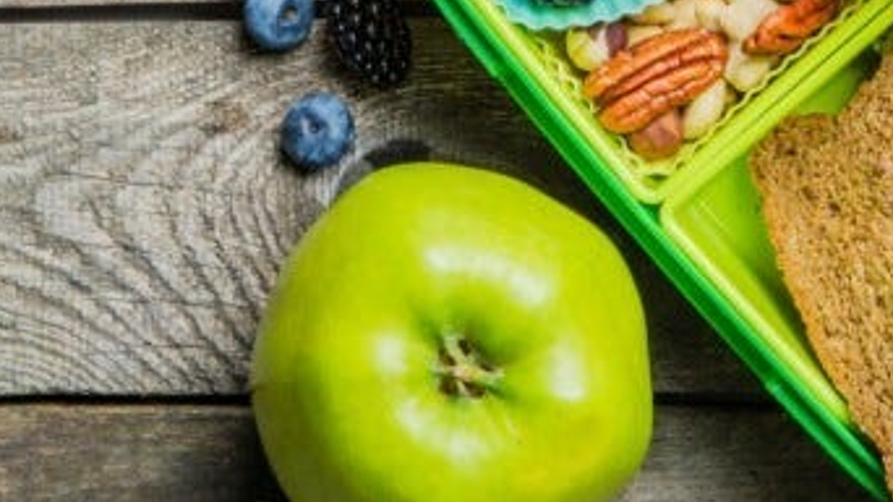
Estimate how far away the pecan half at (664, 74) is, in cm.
55.9
